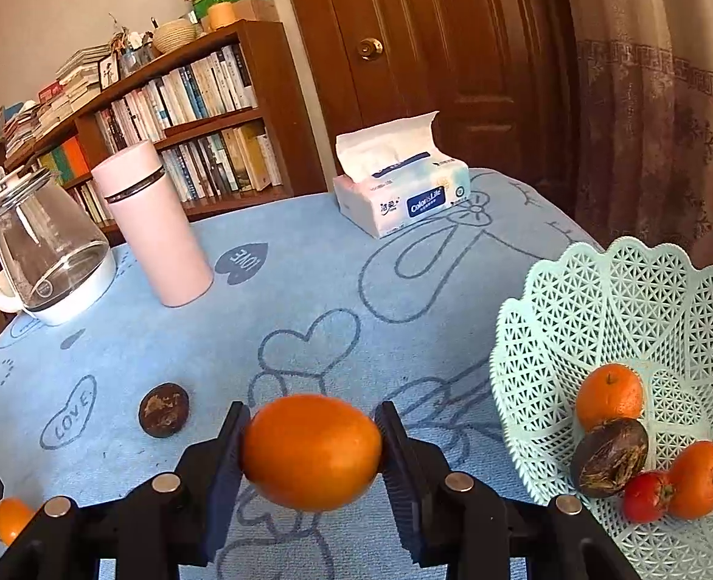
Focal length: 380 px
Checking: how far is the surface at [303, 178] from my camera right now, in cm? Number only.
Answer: 110.3
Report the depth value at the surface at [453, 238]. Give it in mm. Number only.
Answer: 340
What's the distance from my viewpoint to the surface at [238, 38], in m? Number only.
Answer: 0.817
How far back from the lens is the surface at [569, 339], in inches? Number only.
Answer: 8.0
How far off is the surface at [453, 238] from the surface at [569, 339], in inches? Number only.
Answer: 6.4
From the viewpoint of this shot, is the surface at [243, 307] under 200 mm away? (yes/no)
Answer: no
